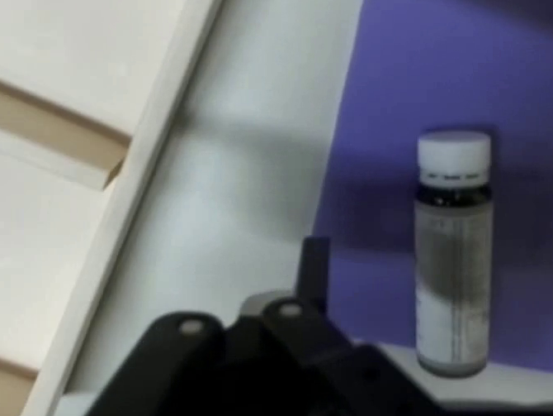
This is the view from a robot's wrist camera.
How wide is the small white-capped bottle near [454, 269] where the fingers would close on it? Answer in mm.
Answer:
25 millimeters
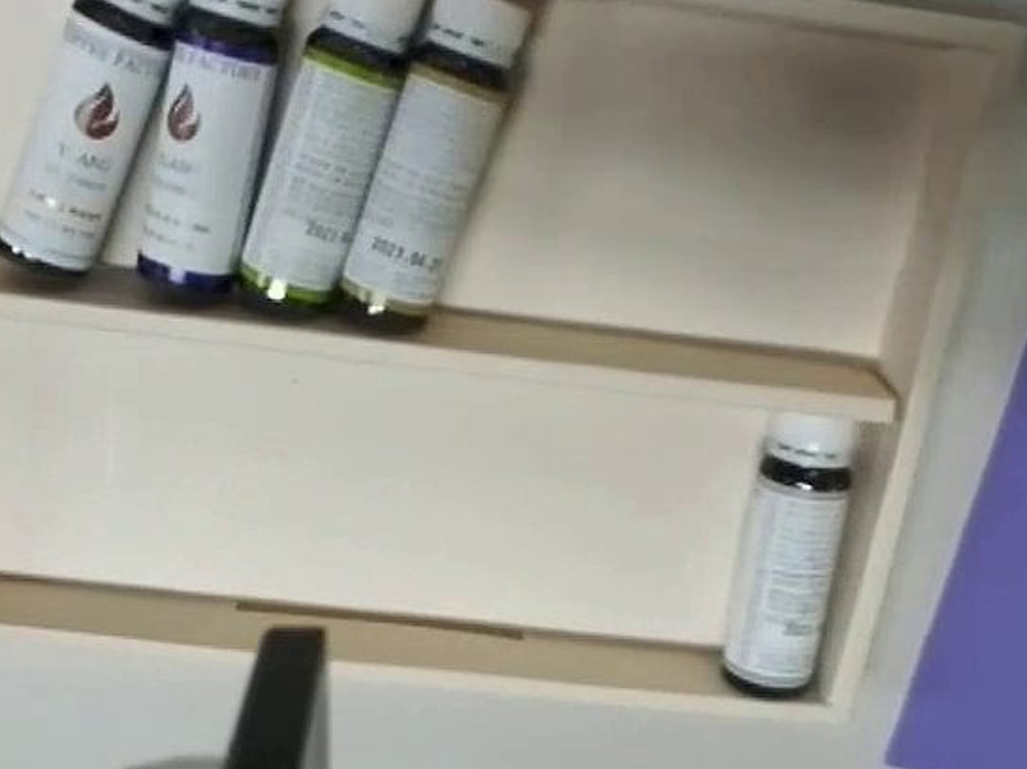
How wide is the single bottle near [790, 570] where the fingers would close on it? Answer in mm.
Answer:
24 millimeters
